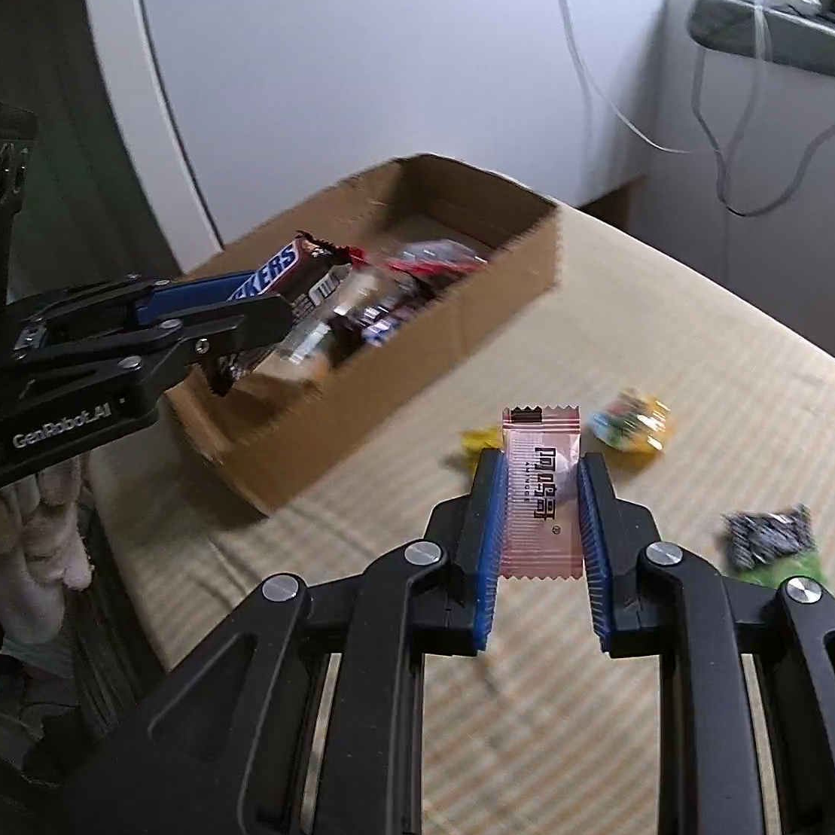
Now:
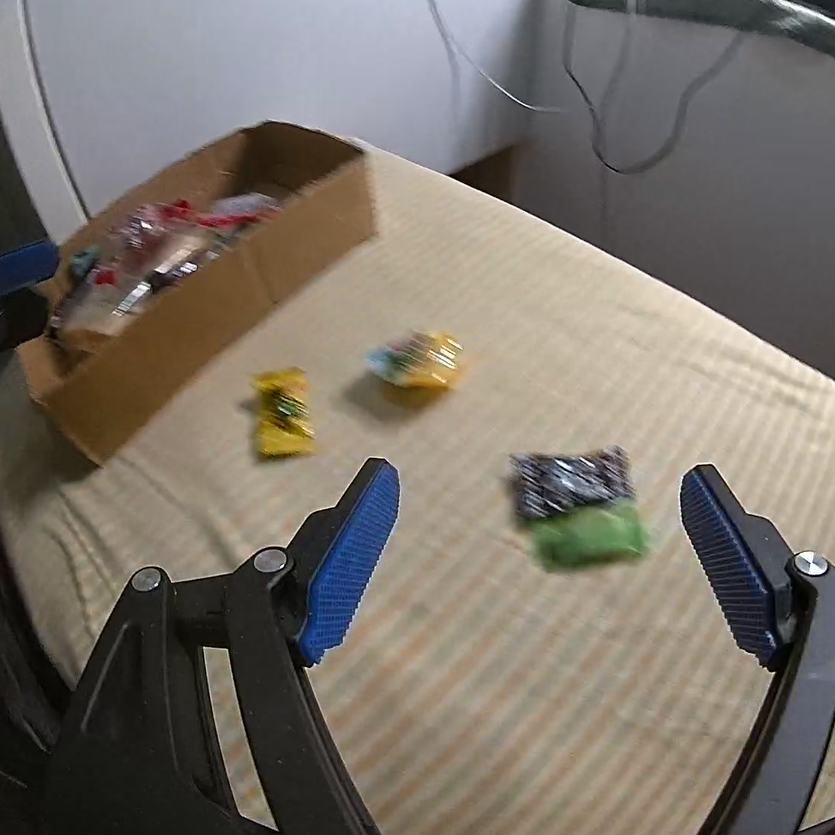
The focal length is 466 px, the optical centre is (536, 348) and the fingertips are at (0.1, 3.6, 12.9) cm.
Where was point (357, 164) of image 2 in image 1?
[552, 218]
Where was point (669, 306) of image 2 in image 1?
[830, 373]
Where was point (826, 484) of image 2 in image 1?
out of view
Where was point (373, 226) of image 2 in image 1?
[553, 277]
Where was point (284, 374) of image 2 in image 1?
[493, 433]
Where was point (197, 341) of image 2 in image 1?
[388, 392]
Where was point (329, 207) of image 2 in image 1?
[527, 261]
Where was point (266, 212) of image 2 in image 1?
[471, 265]
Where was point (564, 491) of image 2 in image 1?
[767, 545]
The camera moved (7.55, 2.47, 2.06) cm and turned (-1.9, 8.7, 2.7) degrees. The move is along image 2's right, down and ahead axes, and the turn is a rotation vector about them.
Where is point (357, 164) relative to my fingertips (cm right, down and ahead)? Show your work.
In image 1: (552, 218)
Lens distortion: too large to triangulate
Depth ≈ 26.0 cm
Right of the camera ≈ -11.2 cm
Down from the camera ≈ -11.5 cm
From the fingertips = (right, down, depth) - fingertips = (-11.2, -11.5, 26.0) - (0.1, 3.6, 12.9) = (-11.3, -15.1, 13.1) cm
Between the fingers? no
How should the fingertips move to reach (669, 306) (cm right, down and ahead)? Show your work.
In image 1: (830, 373)
Lens distortion: too large to triangulate
Depth ≈ 28.1 cm
Right of the camera ≈ 8.3 cm
Down from the camera ≈ -2.7 cm
From the fingertips = (right, down, depth) - fingertips = (8.3, -2.7, 28.1) - (0.1, 3.6, 12.9) = (8.2, -6.3, 15.2) cm
Between the fingers? no
